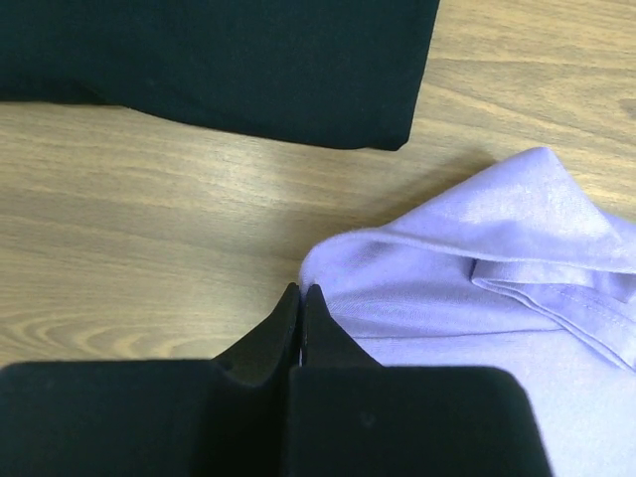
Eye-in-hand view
Query: More than 300 mm between the camera and point (579, 25)? True or false?
Result: false
Query: Which is more close to camera, point (276, 170) or the black t-shirt at pixel (219, 60)?
Result: I'd say the black t-shirt at pixel (219, 60).
Query: Guess how far point (248, 139) is from the lens. Use mm. Roughly is fine.
Result: Estimated at 194 mm.
Query: What's the range from the camera to point (224, 296) in mm? Roughly is fine.
Result: About 208 mm.
